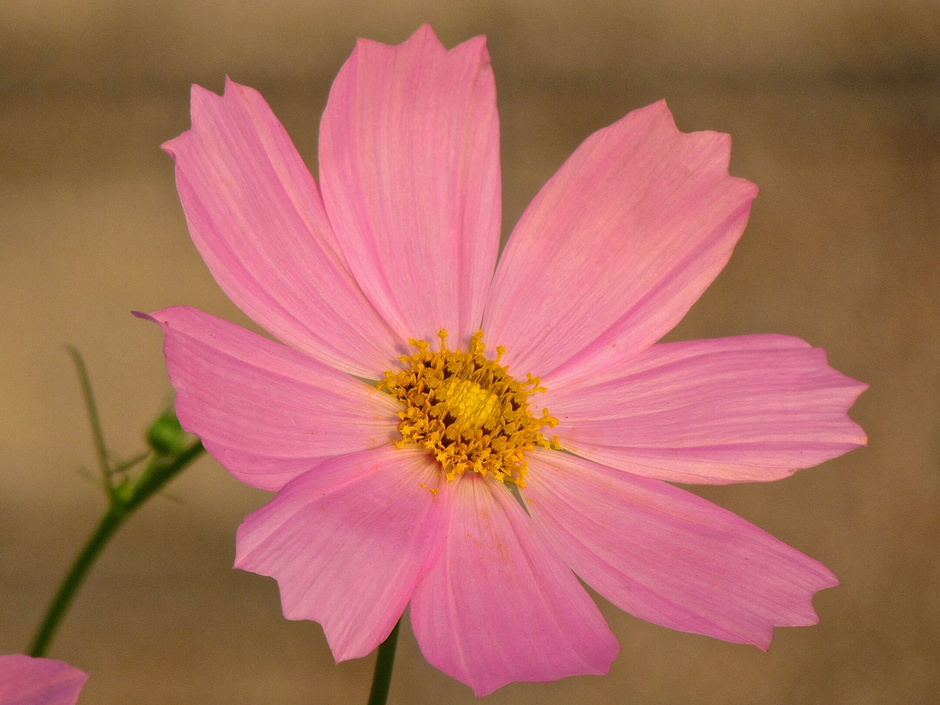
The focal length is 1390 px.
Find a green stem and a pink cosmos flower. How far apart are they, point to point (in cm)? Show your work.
Green stem: pixel (104, 533), depth: about 13.2 cm
Pink cosmos flower: pixel (478, 392), depth: about 14.2 cm
Difference in the image plane: about 3.8 cm
Depth difference = 14.2 - 13.2 = 1.0 cm
Distance = sqrt(difference in the image plane^2 + depth difference^2) = sqrt(3.8^2 + 1.0^2) = 3.9 cm
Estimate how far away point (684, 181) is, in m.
0.138
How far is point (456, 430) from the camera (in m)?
0.138
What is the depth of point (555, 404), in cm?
14.6
